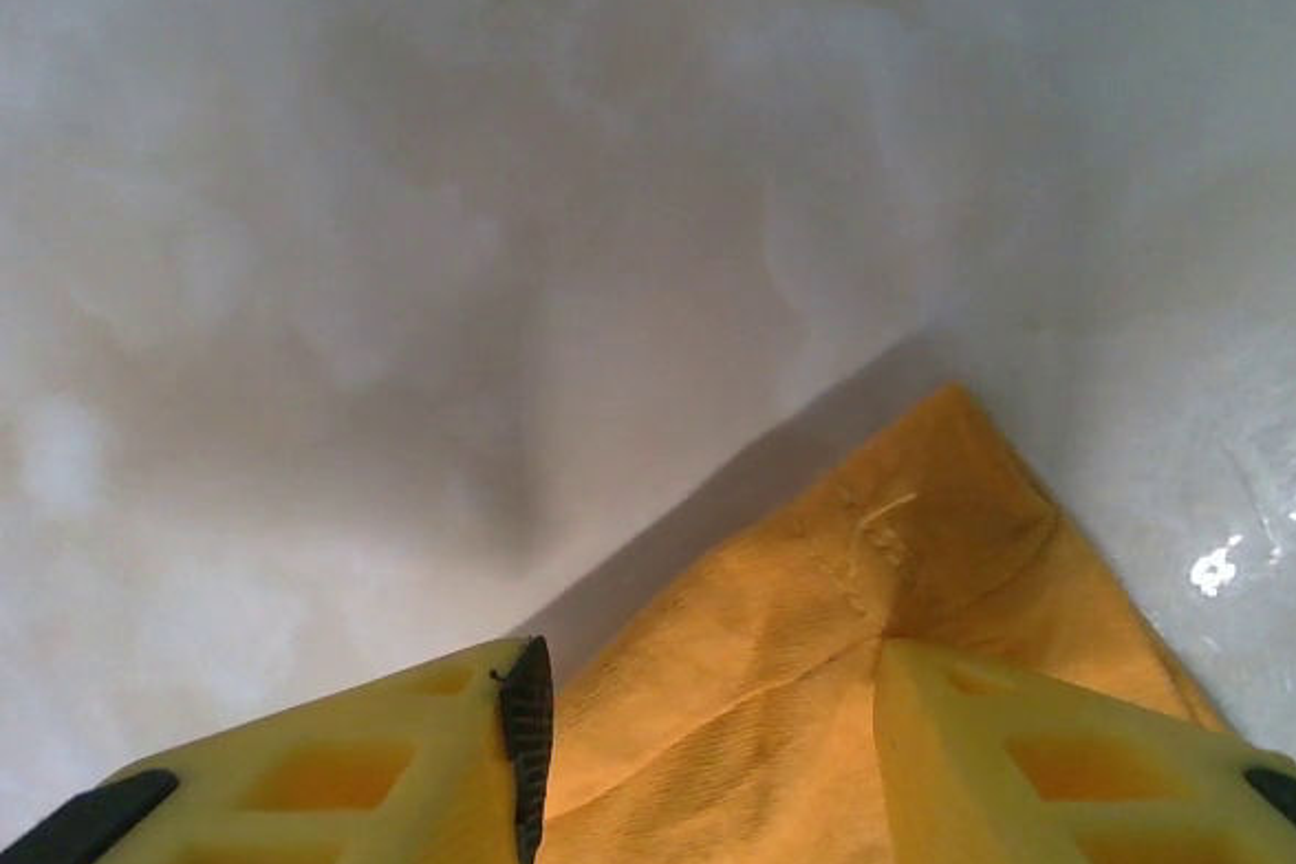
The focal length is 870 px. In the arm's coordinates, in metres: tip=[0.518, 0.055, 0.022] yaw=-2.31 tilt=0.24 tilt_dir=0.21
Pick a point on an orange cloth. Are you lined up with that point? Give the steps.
Orange cloth: at (713, 750)
Where the gripper would land: (714, 670)
Gap right in the picture ≈ 0.000 m
Gap up in the picture ≈ -0.012 m
Picture right, in the arm's axes = (cos(yaw), sin(yaw)) = (cos(-2.31), sin(-2.31)) = (-0.674, -0.739)
Picture up, in the arm's axes = (-sin(yaw), cos(yaw)) = (0.739, -0.674)
Move = gap right · picture right + gap up · picture up = 0.000 · (-0.674, -0.739) + (-0.012) · (0.739, -0.674) = (-0.009, 0.008) m
Target = tip + move = (0.518, 0.055) + (-0.009, 0.008) = (0.509, 0.063) m
Distance to move = √((-0.009)² + 0.008²) = 0.012 m
Lined up (within 0.02 m)? 0.012 < 0.02, so yes
